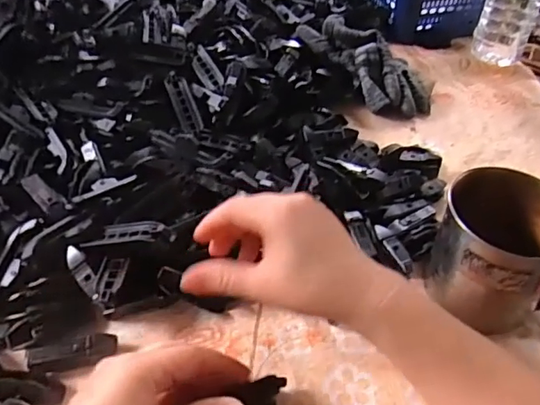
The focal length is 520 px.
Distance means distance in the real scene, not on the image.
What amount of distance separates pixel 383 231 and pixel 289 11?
0.34 meters

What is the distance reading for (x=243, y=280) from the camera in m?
0.32

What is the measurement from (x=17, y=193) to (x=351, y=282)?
10.45 inches

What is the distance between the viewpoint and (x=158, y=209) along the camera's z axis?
15.95 inches

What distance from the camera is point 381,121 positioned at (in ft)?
1.82

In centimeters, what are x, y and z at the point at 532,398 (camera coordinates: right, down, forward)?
(15.4, 11.5, 29.6)

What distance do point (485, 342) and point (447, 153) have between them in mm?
258

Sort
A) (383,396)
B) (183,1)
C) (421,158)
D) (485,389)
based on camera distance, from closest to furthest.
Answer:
(485,389)
(383,396)
(421,158)
(183,1)

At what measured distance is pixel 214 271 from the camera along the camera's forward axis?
330 mm

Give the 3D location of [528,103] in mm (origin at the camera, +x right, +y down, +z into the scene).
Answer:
(303, -116, 580)

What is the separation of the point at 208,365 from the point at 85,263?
0.412 feet

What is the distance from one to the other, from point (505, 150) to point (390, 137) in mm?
122

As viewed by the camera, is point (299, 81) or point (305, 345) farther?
point (299, 81)

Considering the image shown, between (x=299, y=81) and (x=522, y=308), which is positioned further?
(x=299, y=81)

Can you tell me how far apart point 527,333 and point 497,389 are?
0.10 meters

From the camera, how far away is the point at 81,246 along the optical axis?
1.254ft

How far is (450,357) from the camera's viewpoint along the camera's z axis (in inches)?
12.15

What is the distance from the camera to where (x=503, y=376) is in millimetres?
301

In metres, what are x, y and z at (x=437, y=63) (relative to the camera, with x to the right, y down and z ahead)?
(0.212, -0.176, 0.638)

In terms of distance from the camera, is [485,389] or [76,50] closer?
[485,389]

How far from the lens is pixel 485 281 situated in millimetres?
347

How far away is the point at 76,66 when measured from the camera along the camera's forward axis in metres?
0.48

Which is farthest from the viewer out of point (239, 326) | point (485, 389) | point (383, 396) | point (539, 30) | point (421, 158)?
point (539, 30)
